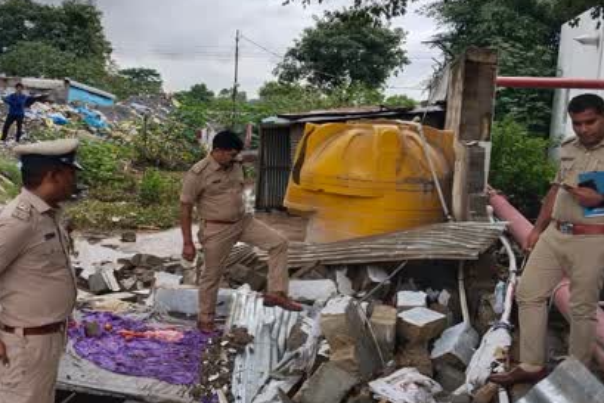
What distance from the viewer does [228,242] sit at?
558cm

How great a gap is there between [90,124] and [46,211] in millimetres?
19930

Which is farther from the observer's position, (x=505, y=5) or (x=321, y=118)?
(x=505, y=5)

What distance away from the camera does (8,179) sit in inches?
529

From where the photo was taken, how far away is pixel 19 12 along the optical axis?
36814mm

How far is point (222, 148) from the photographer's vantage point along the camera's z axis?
5.45m

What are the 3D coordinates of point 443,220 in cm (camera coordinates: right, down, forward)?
(138, 19, 700)

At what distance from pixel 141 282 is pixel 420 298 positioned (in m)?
3.14

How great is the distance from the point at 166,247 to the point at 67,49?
96.2 ft

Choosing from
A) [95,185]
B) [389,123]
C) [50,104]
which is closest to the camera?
[389,123]

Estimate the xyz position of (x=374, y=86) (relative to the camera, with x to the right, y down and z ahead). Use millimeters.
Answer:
(3137, -5034, 31051)

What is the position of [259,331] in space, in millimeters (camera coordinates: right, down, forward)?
(-309, 928, 5068)

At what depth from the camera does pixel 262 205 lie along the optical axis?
10.2 metres

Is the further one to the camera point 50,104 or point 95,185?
point 50,104

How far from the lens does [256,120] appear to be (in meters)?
21.4

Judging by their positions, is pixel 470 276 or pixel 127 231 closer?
pixel 470 276

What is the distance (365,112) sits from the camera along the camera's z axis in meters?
9.52

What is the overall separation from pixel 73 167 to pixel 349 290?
3215 mm

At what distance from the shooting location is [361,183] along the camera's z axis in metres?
6.72

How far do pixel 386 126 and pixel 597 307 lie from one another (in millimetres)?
3314

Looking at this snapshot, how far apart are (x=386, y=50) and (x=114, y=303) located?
26.0 metres

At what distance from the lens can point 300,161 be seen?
738cm

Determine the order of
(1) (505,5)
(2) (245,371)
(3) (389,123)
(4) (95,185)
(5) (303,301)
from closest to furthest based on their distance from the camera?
(2) (245,371)
(5) (303,301)
(3) (389,123)
(4) (95,185)
(1) (505,5)
